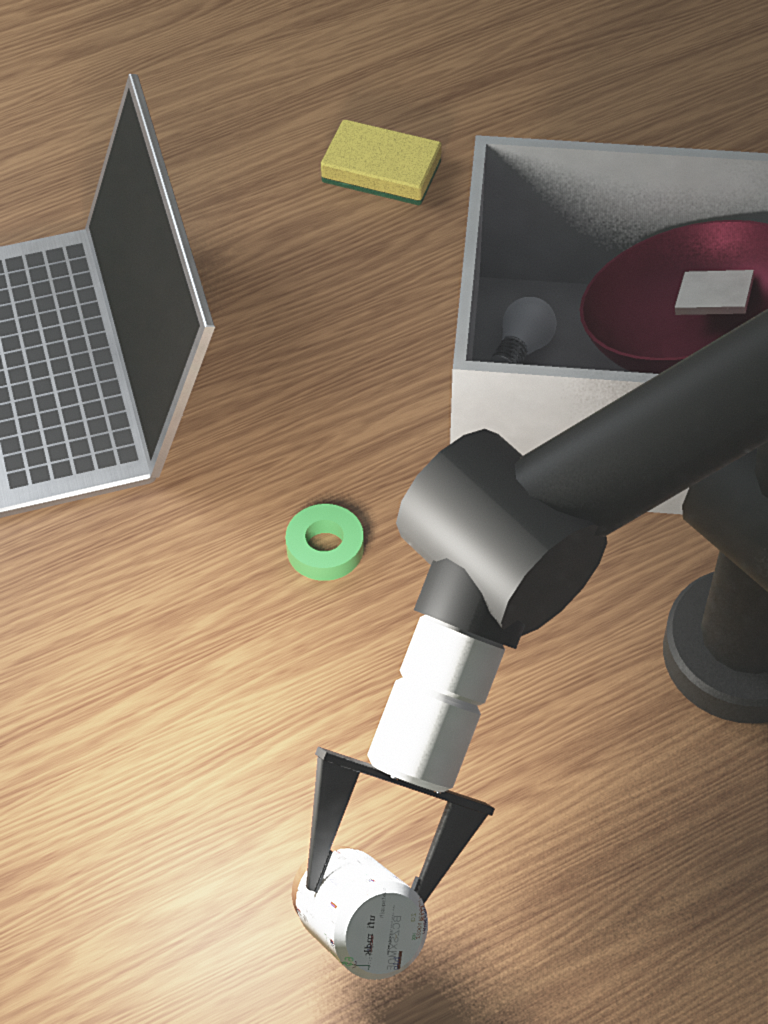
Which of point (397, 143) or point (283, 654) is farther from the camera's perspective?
point (397, 143)

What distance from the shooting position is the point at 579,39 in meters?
1.919

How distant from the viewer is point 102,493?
62.52 inches

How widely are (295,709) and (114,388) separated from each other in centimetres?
35.7

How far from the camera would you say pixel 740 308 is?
1568 mm

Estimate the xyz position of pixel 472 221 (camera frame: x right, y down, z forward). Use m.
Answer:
(0.073, -0.239, 1.539)

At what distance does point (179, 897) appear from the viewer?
4.523ft

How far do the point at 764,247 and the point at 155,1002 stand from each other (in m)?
0.805

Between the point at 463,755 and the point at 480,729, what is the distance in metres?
0.209

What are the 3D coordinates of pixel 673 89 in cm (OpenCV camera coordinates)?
(29.1, -42.4, 187.5)

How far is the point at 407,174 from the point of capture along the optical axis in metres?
1.773

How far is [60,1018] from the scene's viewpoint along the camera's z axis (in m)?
1.326

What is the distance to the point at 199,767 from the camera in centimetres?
144.0

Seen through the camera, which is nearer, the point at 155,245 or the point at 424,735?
the point at 424,735

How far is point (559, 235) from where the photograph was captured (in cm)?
167.3

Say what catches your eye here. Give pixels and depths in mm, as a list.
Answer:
- laptop (100, 334): 1678 mm
- tile (714, 292): 1592 mm

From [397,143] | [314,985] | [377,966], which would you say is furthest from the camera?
[397,143]

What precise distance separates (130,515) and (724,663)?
0.509 m
